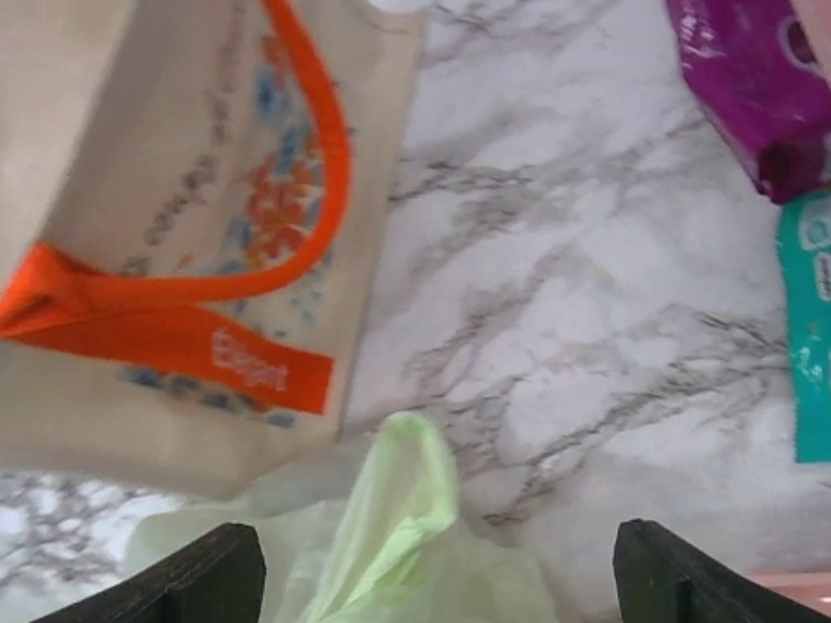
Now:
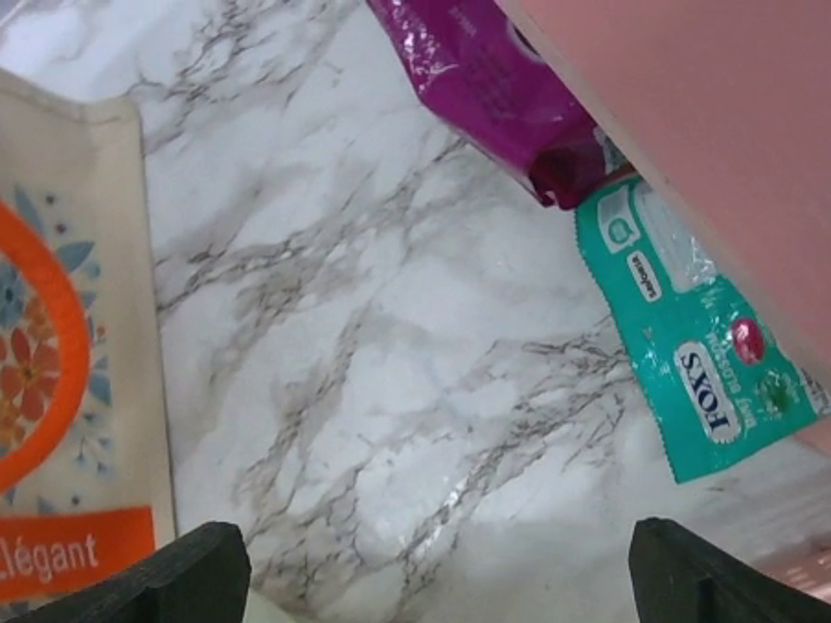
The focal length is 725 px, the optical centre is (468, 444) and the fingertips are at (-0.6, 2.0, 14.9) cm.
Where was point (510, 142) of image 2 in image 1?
[749, 128]
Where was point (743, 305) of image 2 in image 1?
out of view
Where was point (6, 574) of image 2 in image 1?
[227, 365]
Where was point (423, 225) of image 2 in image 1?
[640, 187]
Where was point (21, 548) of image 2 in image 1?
[242, 352]
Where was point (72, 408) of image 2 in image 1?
[309, 259]
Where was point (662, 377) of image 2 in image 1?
[812, 369]
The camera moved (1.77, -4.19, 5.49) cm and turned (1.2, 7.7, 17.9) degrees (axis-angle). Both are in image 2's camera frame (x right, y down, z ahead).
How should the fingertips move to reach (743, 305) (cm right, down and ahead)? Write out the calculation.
In image 1: out of view, so can't triangulate
Depth by eye ≈ 28.0 cm
Right of the camera = (x - centre x) * depth / focal length = (743 - 468) * 28.0 / 725 = 10.6 cm
Down from the camera = (y - centre y) * depth / focal length = (305 - 444) * 28.0 / 725 = -5.4 cm
Offset = (right, down, depth) - fingertips = (10.6, -5.4, 28.0) - (-0.6, 2.0, 14.9) = (11.2, -7.4, 13.1) cm
Would the fingertips close on that exact spot? no
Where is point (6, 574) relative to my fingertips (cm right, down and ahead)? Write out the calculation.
In image 1: (227, 365)
Lens distortion: small
With the camera's turn undone = (227, 365) rotated by (-1.2, -7.7, -17.9) degrees = (104, 474)
Parallax in y = 474 - 574 = -100 px
Pixels from centre = 474 - 444 = 30 px
Depth = (focal length * move down - pixels from centre * move ahead) / parallax = (725 * (-4.19) - 30 * 5.49) / (-100) = (-3037.75 - 164.7) / (-100) = -3202.45 / (-100) = 32.0 cm
Right of the camera ≈ -20.7 cm
Down from the camera ≈ 5.8 cm
Offset = (right, down, depth) - fingertips = (-20.7, 5.8, 32.0) - (-0.6, 2.0, 14.9) = (-20.1, 3.8, 17.1) cm
Would the fingertips close on that exact spot? no
